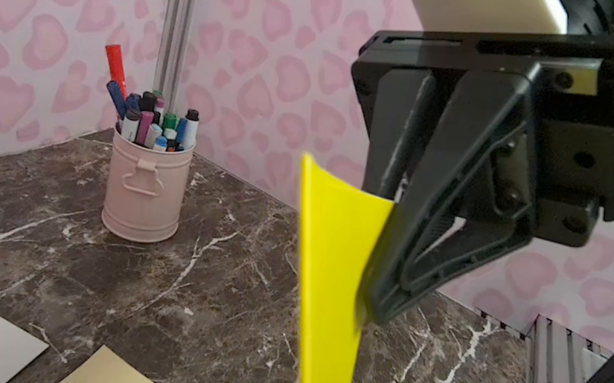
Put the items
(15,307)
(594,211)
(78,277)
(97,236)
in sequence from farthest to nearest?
(97,236) → (78,277) → (15,307) → (594,211)

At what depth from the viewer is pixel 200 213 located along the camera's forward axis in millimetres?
690

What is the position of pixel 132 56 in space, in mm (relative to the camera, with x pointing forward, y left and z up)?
(824, 288, 209)

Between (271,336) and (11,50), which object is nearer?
(271,336)

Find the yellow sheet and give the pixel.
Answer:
(326, 323)

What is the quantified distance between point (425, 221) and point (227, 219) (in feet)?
1.870

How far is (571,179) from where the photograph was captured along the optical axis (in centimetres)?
17.6

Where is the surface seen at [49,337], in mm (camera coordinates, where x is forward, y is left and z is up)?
(448, 230, -122)

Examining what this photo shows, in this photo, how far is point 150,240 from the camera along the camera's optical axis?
0.603m

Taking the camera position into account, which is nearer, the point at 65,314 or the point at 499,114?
the point at 499,114

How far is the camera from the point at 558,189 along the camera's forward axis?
7.11 inches

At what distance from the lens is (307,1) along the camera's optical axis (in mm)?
789

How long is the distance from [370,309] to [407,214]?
0.029 m

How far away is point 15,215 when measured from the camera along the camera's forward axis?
0.570 metres

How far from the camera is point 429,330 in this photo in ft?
2.076

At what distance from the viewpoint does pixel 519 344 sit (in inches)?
26.46

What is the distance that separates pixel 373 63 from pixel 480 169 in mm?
60

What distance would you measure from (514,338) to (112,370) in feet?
1.684
